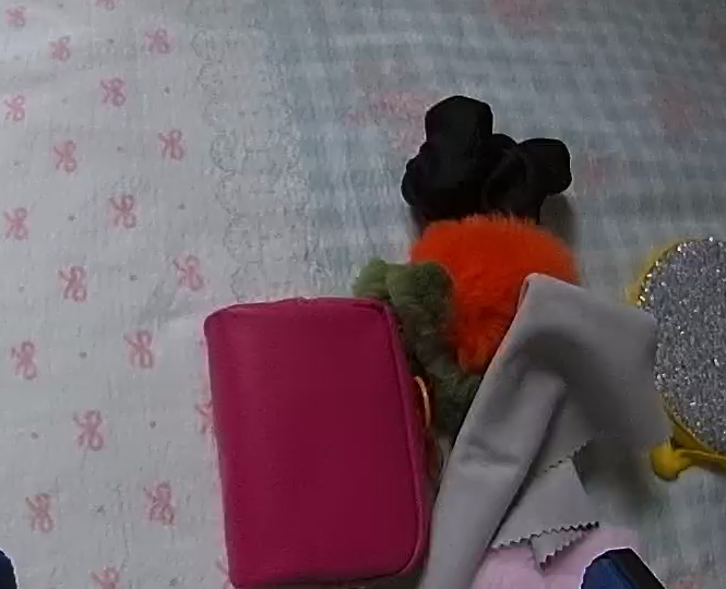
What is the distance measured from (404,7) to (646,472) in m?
0.26

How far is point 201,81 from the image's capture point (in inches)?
11.68

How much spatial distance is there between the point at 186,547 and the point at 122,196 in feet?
0.48

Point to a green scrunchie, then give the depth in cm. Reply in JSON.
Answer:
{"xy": [411, 315], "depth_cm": 22.9}

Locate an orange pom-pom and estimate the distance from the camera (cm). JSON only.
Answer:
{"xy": [492, 272], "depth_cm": 23.0}

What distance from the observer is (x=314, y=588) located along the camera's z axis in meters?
0.20

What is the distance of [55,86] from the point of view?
11.10 inches

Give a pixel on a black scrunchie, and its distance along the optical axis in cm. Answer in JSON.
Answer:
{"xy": [481, 163], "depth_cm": 26.1}

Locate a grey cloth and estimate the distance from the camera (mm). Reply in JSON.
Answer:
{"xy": [531, 435], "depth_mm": 224}

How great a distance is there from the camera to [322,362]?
8.74 inches

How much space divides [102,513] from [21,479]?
35 millimetres

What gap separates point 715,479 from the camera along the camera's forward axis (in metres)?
0.27

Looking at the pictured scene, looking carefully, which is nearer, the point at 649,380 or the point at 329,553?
the point at 329,553

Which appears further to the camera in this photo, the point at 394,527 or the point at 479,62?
the point at 479,62

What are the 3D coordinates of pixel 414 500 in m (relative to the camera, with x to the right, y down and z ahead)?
(0.018, 0.068, 0.217)

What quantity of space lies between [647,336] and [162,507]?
0.19 m

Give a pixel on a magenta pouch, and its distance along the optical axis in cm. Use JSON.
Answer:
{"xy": [318, 446], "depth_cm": 21.3}

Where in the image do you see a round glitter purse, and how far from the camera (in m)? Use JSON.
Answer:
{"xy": [722, 359], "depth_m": 0.277}

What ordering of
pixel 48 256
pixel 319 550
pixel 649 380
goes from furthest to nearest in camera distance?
pixel 48 256
pixel 649 380
pixel 319 550

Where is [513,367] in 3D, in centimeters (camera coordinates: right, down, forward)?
(5.1, 2.4, 22.2)

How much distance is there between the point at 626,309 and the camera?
0.23 meters

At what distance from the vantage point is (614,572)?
9.7 centimetres

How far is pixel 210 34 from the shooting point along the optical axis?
1.006 feet
